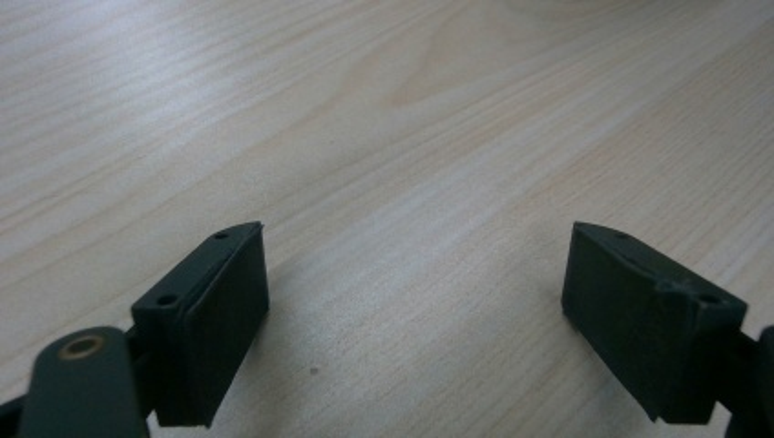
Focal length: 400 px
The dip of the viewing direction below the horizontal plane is 60°.
